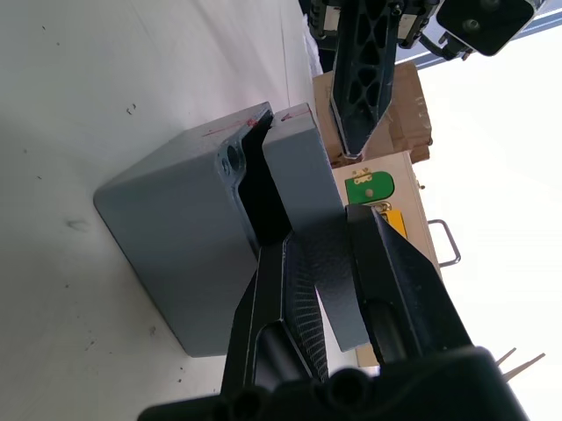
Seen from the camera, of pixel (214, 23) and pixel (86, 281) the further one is pixel (214, 23).
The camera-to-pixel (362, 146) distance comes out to 15.5 cm.
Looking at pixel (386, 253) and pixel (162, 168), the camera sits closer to pixel (386, 253).
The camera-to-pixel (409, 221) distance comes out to 47.9 cm.
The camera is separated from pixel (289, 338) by 6.4 cm.
